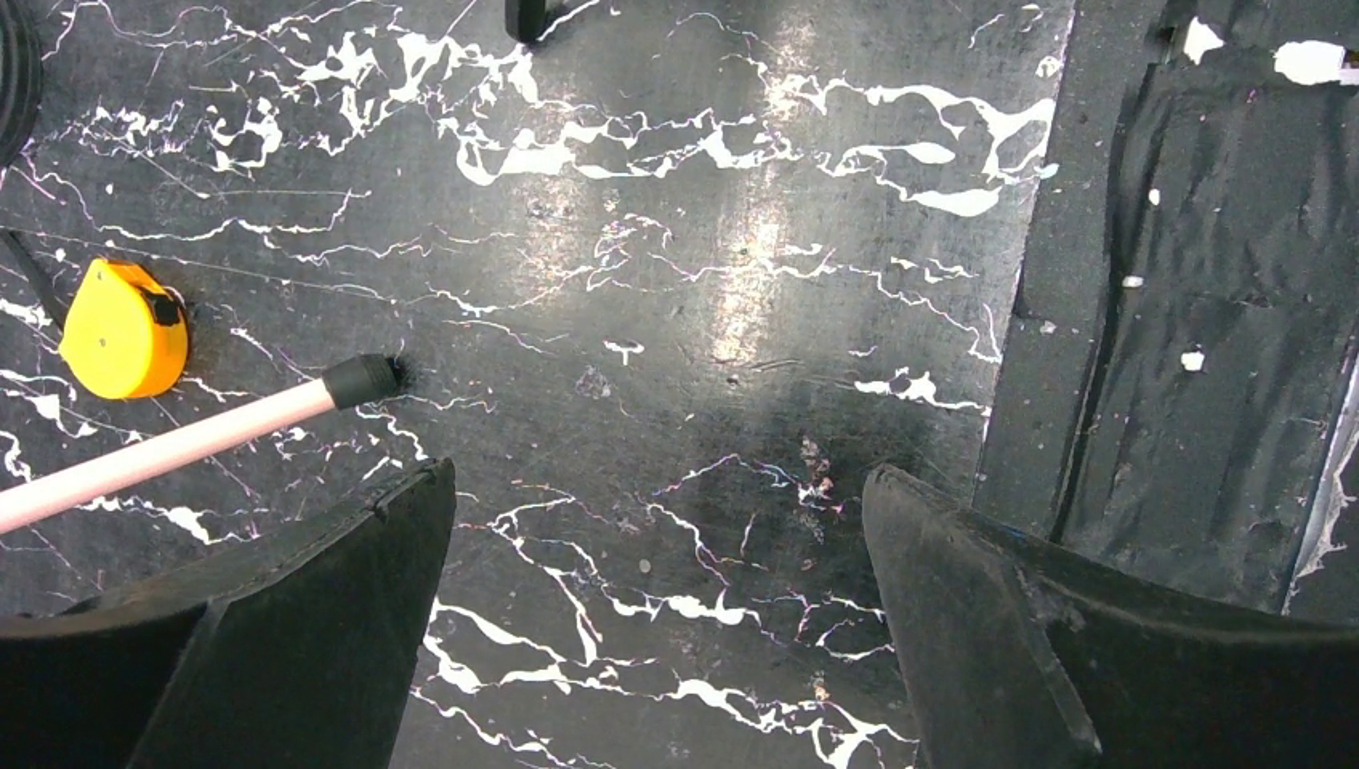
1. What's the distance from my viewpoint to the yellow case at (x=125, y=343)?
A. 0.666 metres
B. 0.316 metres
B.
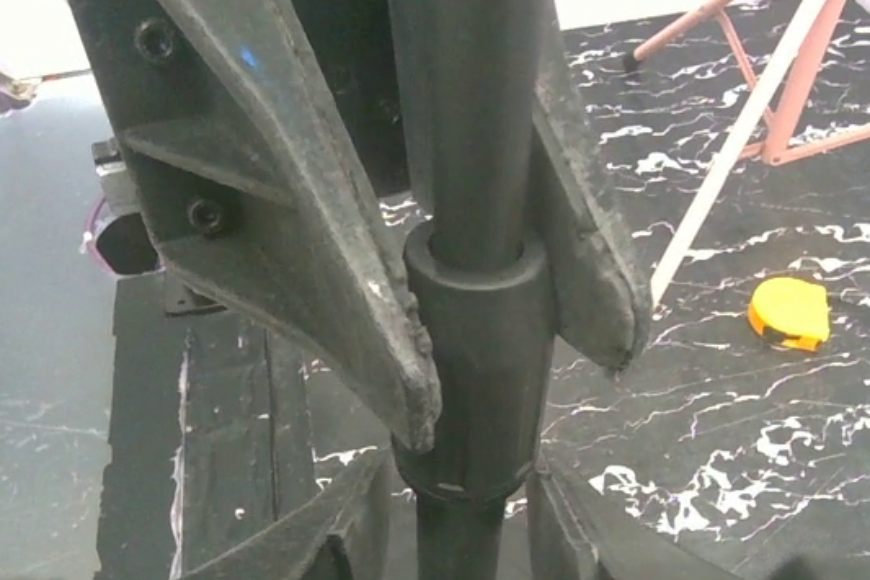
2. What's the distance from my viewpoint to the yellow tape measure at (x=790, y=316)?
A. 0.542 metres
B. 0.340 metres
A.
